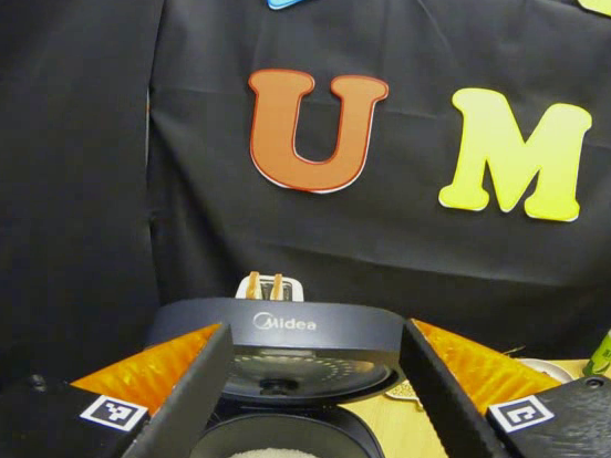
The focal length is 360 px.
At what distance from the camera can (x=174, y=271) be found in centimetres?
89.7

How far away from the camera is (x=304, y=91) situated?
69.5 cm

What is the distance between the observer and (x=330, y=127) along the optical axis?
2.330ft

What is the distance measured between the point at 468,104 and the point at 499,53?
15.1 centimetres

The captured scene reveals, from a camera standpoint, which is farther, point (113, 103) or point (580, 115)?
point (113, 103)

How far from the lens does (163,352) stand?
0.125 meters

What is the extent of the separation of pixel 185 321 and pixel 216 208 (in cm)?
63.8

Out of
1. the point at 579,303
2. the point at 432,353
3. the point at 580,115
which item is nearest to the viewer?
the point at 432,353

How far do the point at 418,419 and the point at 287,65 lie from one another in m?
0.827

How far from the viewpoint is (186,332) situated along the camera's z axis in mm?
193

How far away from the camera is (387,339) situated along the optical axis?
0.204 metres

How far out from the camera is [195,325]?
0.194 metres

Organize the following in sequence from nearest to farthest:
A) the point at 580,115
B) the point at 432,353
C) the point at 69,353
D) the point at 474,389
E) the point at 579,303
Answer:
1. the point at 474,389
2. the point at 432,353
3. the point at 580,115
4. the point at 579,303
5. the point at 69,353

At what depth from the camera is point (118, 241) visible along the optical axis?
0.798 meters

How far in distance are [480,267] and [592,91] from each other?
1.727 feet

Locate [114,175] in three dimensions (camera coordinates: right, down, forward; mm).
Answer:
(-456, -127, 744)

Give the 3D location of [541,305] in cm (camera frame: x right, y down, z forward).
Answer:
(53.7, 22.7, 67.2)

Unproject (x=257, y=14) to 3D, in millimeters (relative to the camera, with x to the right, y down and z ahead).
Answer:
(-122, -550, 666)

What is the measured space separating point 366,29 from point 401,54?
98 millimetres

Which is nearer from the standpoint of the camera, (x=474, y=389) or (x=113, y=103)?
(x=474, y=389)

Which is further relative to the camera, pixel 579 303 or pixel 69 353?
pixel 69 353

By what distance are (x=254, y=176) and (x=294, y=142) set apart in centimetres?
12.8

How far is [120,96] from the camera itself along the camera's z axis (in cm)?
68.4
